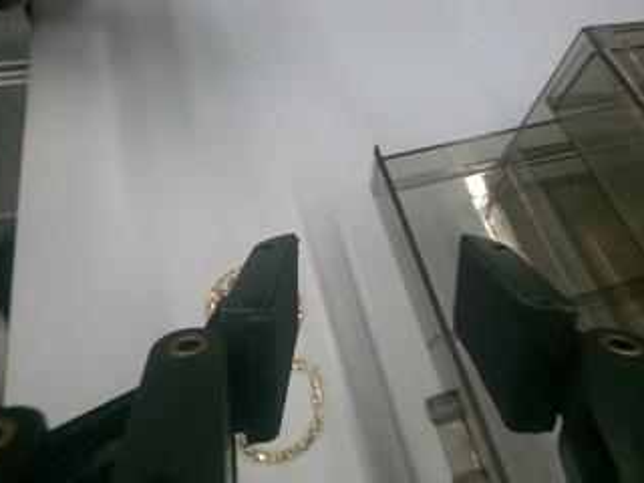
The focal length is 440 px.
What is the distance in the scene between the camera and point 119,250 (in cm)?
21.6

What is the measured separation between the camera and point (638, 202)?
14.9cm

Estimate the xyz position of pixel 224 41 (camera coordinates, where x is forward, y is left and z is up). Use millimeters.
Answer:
(290, 64, 133)

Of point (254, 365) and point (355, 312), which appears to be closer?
point (254, 365)

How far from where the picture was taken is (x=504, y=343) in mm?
76

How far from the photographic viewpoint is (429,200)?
0.242 meters

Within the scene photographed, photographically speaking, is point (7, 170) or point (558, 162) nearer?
point (558, 162)

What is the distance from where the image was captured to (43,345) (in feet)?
0.633

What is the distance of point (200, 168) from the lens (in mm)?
242

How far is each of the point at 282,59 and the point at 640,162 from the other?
215mm

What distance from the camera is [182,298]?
0.207m

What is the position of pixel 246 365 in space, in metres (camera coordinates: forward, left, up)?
(0.070, 0.012, -0.020)

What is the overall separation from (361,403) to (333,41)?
233mm

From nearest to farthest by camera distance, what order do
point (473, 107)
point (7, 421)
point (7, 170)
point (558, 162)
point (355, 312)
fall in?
1. point (7, 421)
2. point (558, 162)
3. point (355, 312)
4. point (473, 107)
5. point (7, 170)

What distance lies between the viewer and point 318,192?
9.43 inches

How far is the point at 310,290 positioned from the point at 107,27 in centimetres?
22.6

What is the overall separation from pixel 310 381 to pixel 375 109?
0.549 ft

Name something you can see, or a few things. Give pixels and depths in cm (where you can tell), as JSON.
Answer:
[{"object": "white table", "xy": [157, 151], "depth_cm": 24.5}, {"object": "pulled-out drawer", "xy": [427, 262]}]
